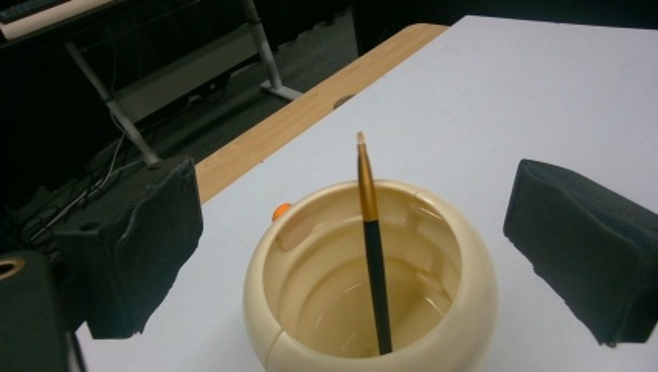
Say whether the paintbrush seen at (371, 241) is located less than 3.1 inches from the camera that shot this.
no

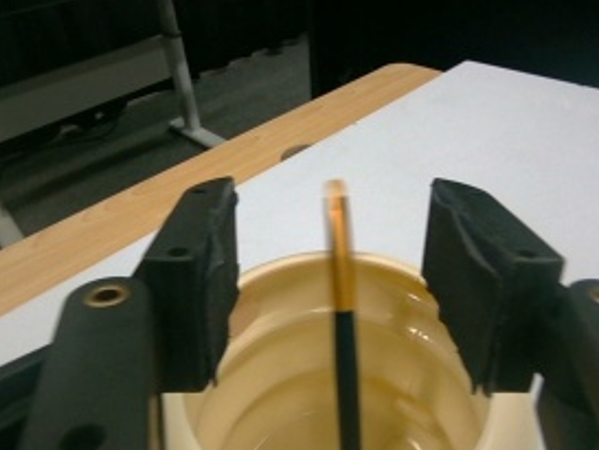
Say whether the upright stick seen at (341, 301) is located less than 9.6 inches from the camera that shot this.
yes

